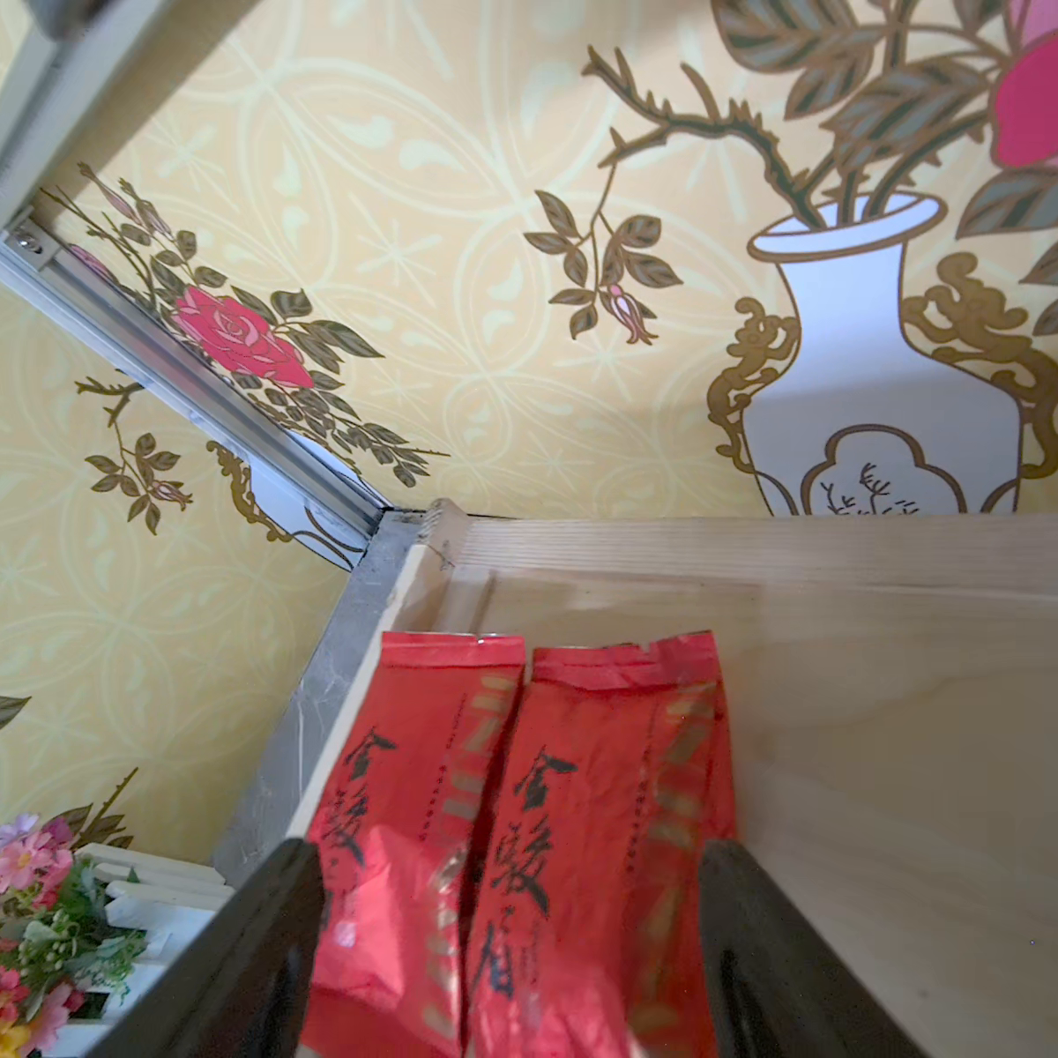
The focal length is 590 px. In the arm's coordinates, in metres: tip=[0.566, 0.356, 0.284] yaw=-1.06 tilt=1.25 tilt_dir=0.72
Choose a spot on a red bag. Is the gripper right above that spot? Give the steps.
Red bag: pixel (418, 762)
Where the gripper would land: (599, 914)
Gap right in the image ~ -0.050 m
Gap up in the image ~ 0.040 m
Image right, in the arm's axes = (cos(yaw), sin(yaw)) = (cos(-1.06), sin(-1.06)) = (0.489, -0.872)
Image up, in the arm's axes = (-sin(yaw), cos(yaw)) = (0.872, 0.489)
Move = gap right * image right + gap up * image up = -0.050 * (0.489, -0.872) + 0.040 * (0.872, 0.489) = (0.010, 0.063) m
New position = tip + move = (0.566, 0.356) + (0.010, 0.063) = (0.576, 0.419) m
Distance to move = sqrt(0.010**2 + 0.063**2) = 0.064 m
Lined up (within 0.02 m)? 0.064 >= 0.02, so no
